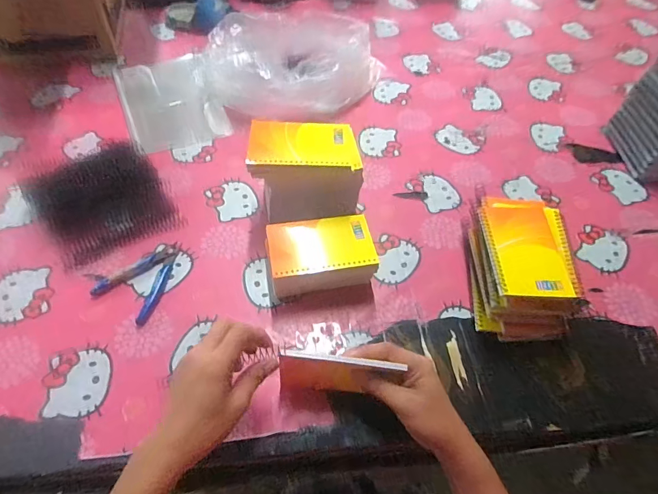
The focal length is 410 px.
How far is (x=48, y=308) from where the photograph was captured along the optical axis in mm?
525

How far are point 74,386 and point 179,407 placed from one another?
0.20 m

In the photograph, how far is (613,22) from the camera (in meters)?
1.04

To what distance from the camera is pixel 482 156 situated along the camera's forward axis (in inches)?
29.08

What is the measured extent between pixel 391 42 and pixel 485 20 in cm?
27.7

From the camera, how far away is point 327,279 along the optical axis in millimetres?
520

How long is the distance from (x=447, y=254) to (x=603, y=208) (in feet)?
1.00

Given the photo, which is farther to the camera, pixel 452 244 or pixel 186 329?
pixel 452 244

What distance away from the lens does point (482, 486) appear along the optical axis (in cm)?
39.7

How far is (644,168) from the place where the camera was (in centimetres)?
70.6

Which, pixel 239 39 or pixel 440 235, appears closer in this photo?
pixel 440 235

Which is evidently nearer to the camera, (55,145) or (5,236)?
(5,236)

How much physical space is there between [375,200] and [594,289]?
34.0 cm

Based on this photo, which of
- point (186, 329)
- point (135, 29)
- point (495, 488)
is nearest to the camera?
point (495, 488)

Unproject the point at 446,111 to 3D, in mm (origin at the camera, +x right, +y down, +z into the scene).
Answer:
(229, -264, 814)

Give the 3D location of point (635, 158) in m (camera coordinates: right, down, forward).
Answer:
(0.534, -0.153, 0.727)

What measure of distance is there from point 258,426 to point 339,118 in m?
0.56

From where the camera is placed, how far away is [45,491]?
42.4cm

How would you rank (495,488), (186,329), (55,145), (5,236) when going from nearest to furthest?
1. (495,488)
2. (186,329)
3. (5,236)
4. (55,145)

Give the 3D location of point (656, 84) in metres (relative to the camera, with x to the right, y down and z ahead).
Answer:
(0.535, -0.265, 0.684)

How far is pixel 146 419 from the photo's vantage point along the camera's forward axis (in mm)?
453

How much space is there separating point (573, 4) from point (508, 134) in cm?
63.0

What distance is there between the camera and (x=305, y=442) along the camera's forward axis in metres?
0.45
